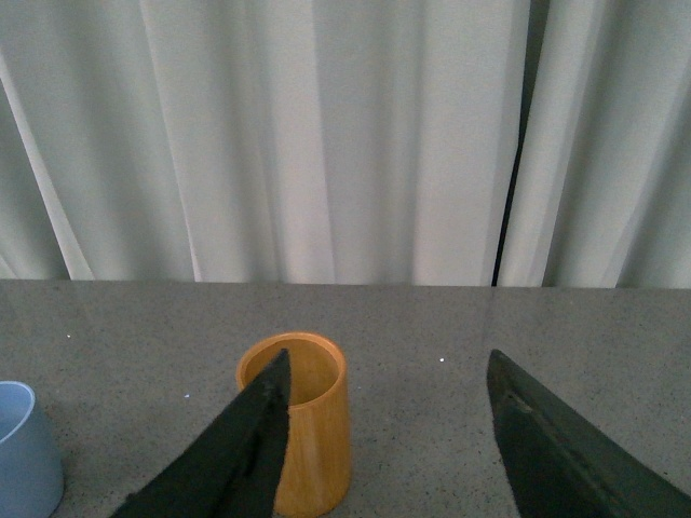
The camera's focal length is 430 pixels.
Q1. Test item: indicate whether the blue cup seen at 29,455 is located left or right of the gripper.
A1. It's left for the blue cup seen at 29,455.

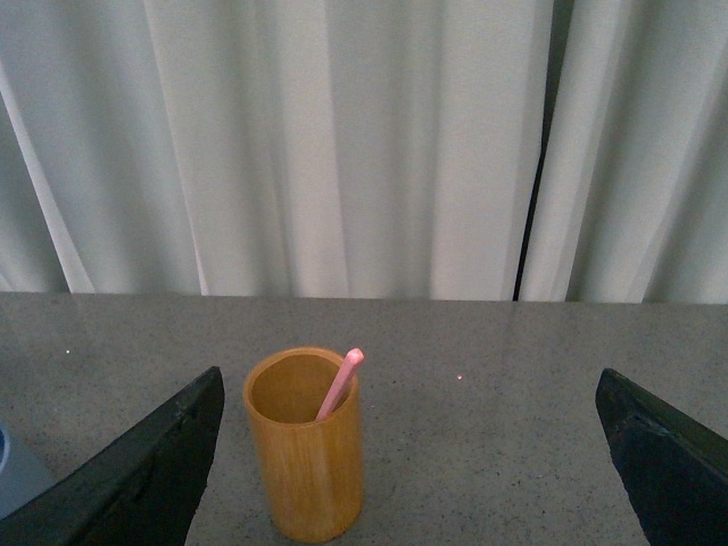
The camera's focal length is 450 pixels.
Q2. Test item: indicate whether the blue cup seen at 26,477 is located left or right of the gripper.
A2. It's left for the blue cup seen at 26,477.

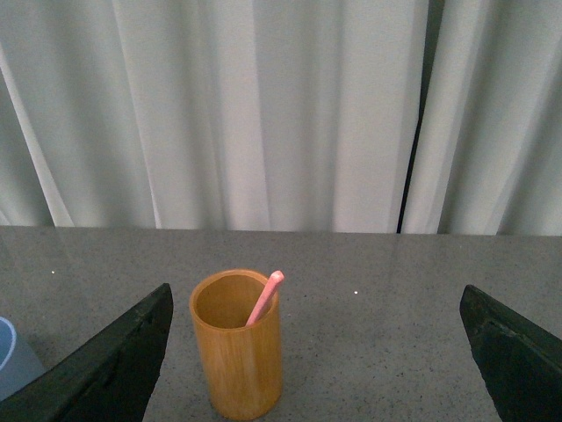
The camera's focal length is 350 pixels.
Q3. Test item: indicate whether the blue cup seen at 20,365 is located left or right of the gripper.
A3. It's left for the blue cup seen at 20,365.

